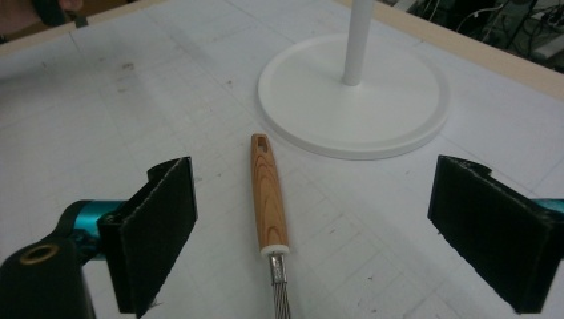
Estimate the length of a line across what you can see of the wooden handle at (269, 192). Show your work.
Actual size ≈ 1.9 cm
Opposite edges: (255, 195), (280, 191)
Apparent size = √((280 − 255)² + (195 − 191)²) = 25 px
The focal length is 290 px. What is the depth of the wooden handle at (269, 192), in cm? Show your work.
Distance from the camera = focal length × actual size ÷ apparent size = 290 × 1.9 ÷ 25 = 22.0 cm
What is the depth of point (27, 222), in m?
0.243
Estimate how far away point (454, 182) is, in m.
0.085
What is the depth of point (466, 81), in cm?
31.9
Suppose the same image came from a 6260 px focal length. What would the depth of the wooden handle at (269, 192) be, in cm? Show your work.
Distance from the camera = focal length × actual size ÷ apparent size = 6260 × 1.9 ÷ 25 = 475.8 cm
